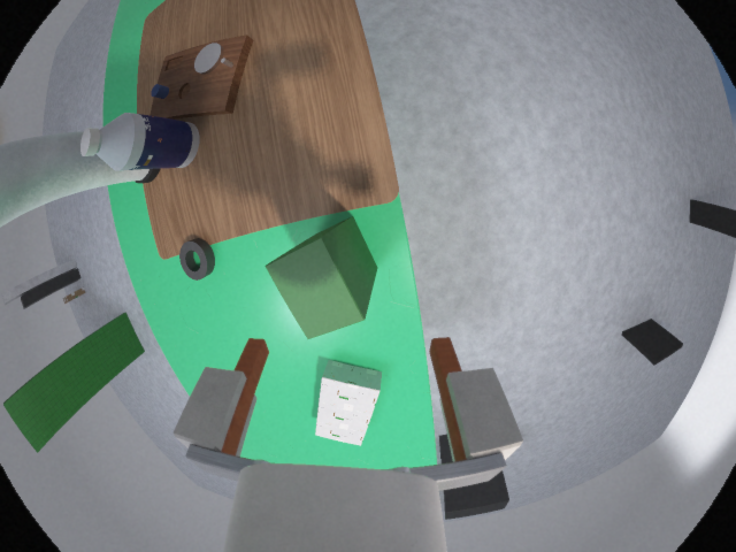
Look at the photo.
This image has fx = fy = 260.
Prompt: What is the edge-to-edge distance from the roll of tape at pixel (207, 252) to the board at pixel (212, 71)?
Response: Approx. 17.7cm.

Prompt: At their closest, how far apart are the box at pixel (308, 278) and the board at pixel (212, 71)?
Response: Approx. 20.0cm.

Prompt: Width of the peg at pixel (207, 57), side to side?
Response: Approx. 4.7cm.

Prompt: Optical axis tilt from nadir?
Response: Approx. 20°.

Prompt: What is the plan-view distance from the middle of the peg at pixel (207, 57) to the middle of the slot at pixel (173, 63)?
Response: Approx. 8.5cm.

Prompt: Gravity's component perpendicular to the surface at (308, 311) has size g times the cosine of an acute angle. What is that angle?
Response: Approx. 0°.

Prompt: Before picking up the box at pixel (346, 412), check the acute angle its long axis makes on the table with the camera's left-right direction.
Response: Approx. 79°.

